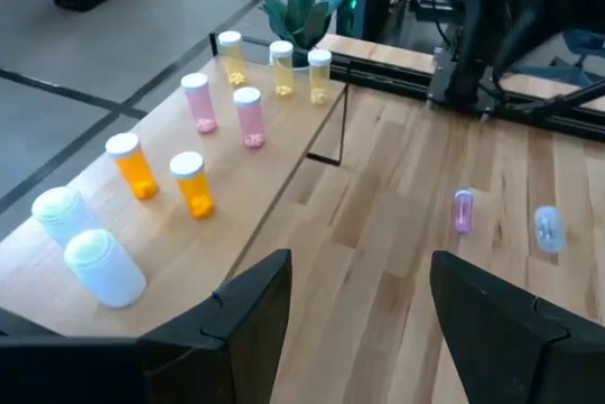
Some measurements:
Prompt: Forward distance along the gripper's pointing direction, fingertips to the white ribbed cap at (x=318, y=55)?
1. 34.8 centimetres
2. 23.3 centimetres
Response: 1.

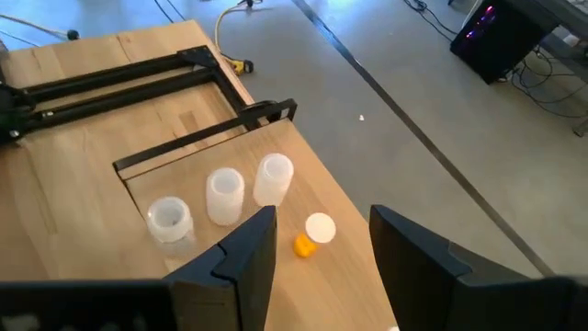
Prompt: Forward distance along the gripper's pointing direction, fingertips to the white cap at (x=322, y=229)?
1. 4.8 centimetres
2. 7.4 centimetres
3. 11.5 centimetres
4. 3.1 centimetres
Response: 3.

